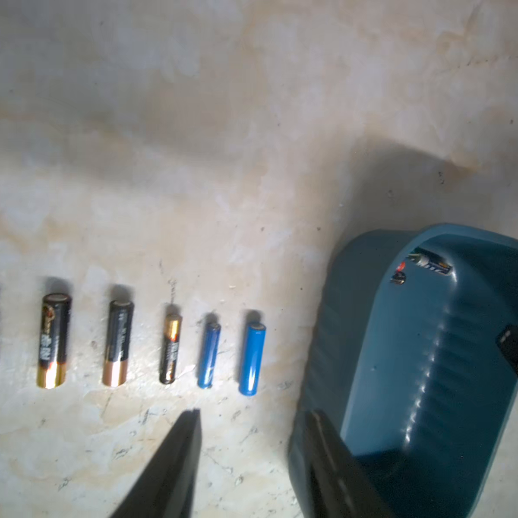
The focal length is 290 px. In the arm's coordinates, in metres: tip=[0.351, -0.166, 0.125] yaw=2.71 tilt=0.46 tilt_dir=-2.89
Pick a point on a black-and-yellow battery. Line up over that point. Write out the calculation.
Black-and-yellow battery: at (173, 319)
Going straight down, the gripper lands at: (203, 309)
Error right in the image ≈ -0.020 m
Error up in the image ≈ 0.000 m
Image right, in the arm's axes = (cos(yaw), sin(yaw)) = (cos(2.71), sin(2.71)) = (-0.908, 0.418)
Image up, in the arm's axes = (-sin(yaw), cos(yaw)) = (-0.418, -0.908)
Move = error right × image right + error up × image up = -0.020 × (-0.908, 0.418) + 0.000 × (-0.418, -0.908) = (0.018, -0.008) m
New position = tip + move = (0.351, -0.166) + (0.018, -0.008) = (0.369, -0.174) m
Distance to move = √(0.018² + (-0.008)²) = 0.01970 m
Already lined up (within 0.02 m)? 0.01970 < 0.02, so yes
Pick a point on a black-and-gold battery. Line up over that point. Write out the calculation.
Black-and-gold battery: at (55, 315)
Going straight down, the gripper lands at: (203, 309)
Error right in the image ≈ -0.081 m
Error up in the image ≈ 0.011 m (measured parallel to the ground, though from here the point appears below the landing spot)
Image right, in the arm's axes = (cos(yaw), sin(yaw)) = (cos(2.71), sin(2.71)) = (-0.908, 0.418)
Image up, in the arm's axes = (-sin(yaw), cos(yaw)) = (-0.418, -0.908)
Move = error right × image right + error up × image up = -0.081 × (-0.908, 0.418) + 0.011 × (-0.418, -0.908) = (0.069, -0.044) m
New position = tip + move = (0.351, -0.166) + (0.069, -0.044) = (0.420, -0.210) m
Distance to move = √(0.069² + (-0.044)²) = 0.082 m
Already lined up (within 0.02 m)? 0.082 ≥ 0.02, so no
